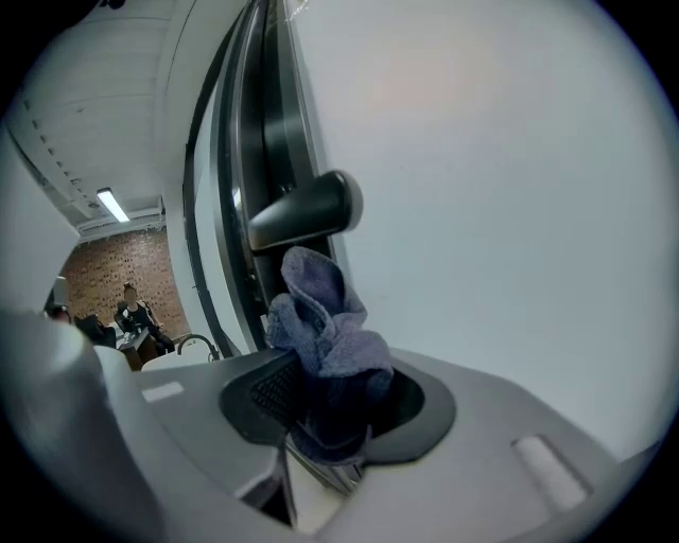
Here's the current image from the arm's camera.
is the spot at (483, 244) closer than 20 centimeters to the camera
yes
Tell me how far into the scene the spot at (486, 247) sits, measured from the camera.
roughly 0.08 meters
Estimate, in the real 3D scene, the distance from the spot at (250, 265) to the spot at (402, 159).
roughly 0.17 meters
